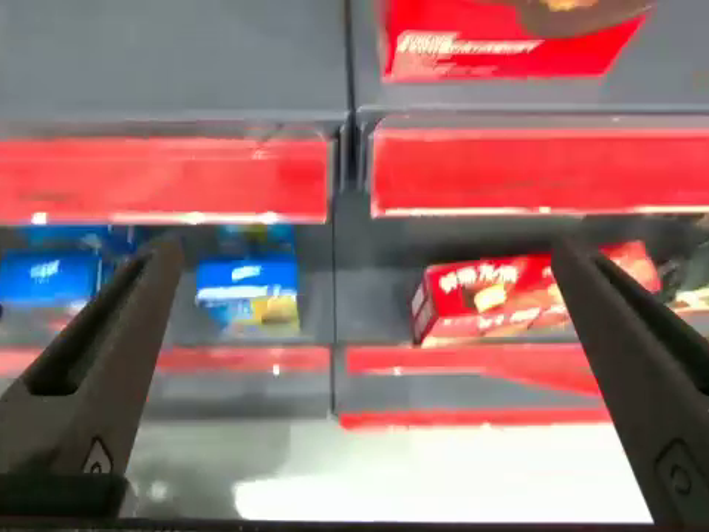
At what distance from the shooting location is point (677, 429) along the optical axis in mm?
80

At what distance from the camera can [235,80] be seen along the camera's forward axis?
20.7 cm

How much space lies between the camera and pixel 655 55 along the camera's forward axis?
21.5 centimetres

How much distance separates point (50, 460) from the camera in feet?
0.21

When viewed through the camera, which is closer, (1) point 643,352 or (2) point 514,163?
(1) point 643,352

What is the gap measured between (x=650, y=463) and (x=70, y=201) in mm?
229

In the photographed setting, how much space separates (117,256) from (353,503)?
0.56 meters

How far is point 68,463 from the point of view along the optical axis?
6.8 cm

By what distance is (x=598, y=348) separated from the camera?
0.345 ft

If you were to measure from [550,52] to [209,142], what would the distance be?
0.14 m

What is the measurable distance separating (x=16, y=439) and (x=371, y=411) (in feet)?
2.61

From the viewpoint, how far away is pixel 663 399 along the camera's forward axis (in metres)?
0.08

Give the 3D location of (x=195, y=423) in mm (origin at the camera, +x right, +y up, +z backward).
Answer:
(-274, -271, -820)

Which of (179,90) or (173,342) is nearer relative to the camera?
(179,90)

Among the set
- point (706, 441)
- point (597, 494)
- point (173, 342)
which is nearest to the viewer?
point (706, 441)

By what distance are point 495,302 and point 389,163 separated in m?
0.31

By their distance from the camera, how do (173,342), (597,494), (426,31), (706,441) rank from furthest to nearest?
(597,494)
(173,342)
(426,31)
(706,441)

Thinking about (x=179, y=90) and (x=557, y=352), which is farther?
(x=557, y=352)

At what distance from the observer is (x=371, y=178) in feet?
0.71

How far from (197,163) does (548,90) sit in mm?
152

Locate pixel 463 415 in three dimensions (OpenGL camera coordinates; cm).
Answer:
(18.5, -25.7, -83.7)

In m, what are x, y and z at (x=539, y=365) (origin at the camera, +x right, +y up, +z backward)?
(0.226, -0.122, -0.599)

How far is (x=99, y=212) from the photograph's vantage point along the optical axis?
216mm
